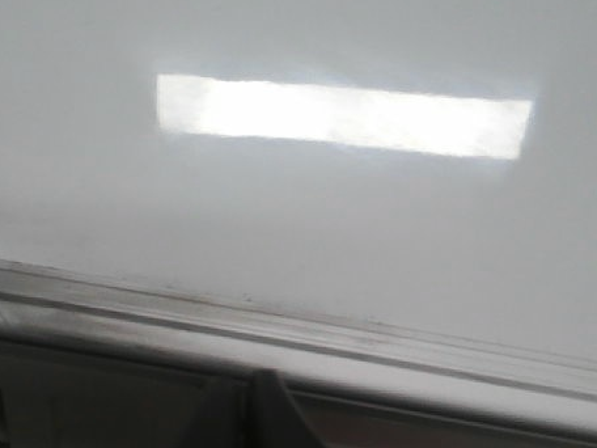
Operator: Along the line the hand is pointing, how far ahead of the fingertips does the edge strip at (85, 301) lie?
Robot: Still 0.063 metres.
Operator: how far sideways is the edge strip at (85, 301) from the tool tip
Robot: Something like 0.045 metres left.
